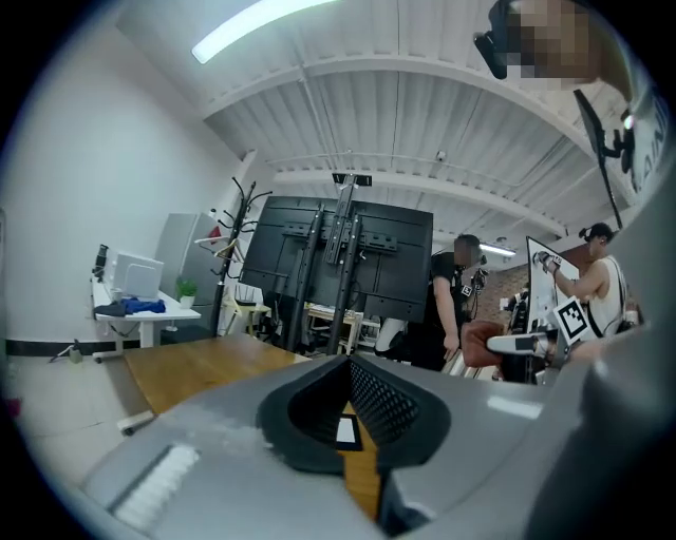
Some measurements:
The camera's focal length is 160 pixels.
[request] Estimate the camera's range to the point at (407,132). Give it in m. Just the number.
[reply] 1.38
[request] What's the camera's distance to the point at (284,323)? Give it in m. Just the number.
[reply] 1.59
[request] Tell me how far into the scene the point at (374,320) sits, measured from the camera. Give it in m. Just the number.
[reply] 3.39
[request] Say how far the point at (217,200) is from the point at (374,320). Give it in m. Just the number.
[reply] 3.57
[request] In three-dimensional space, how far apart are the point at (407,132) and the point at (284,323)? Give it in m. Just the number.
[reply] 2.52
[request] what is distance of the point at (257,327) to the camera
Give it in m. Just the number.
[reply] 2.64
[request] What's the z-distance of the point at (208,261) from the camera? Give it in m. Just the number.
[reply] 1.27
